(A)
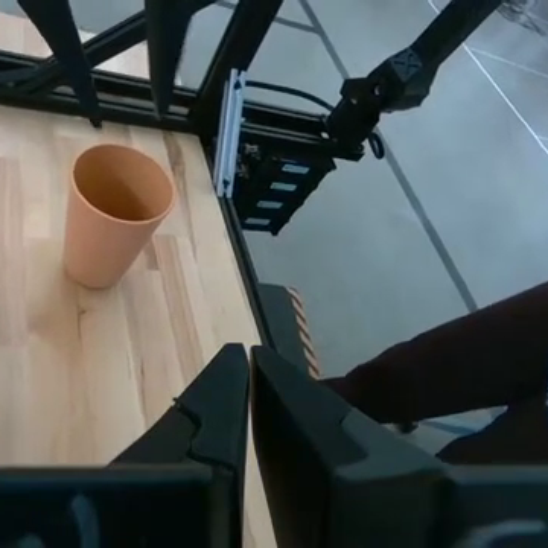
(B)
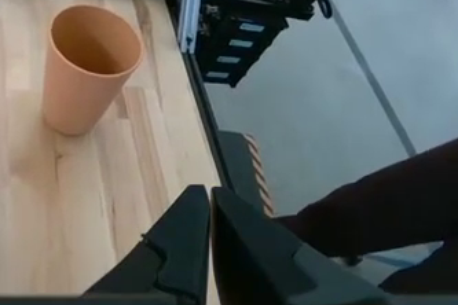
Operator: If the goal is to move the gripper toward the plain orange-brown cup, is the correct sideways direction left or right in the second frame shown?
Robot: left
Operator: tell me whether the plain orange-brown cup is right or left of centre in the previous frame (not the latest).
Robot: left
